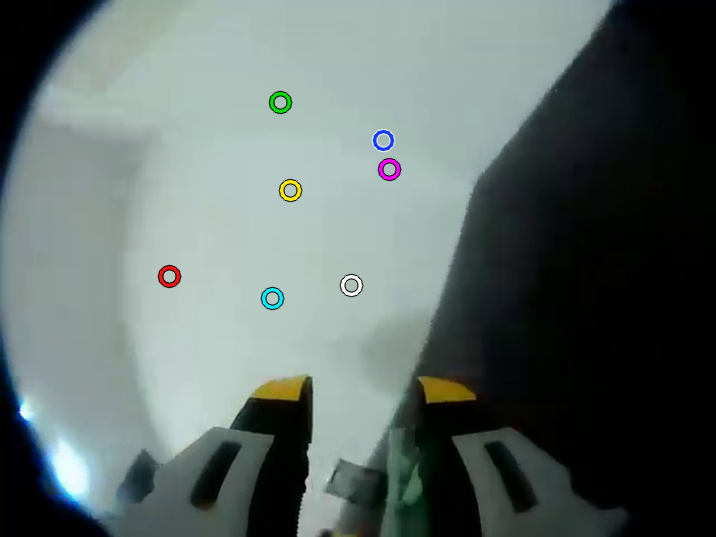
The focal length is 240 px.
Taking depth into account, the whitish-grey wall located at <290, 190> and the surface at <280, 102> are 0.304 m apart.
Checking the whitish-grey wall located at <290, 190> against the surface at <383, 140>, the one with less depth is the surface at <383, 140>.
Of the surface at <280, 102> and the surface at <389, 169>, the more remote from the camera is the surface at <389, 169>.
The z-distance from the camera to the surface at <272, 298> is 0.642 m.
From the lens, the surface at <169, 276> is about 0.753 m away.
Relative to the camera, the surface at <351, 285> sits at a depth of 0.590 m.
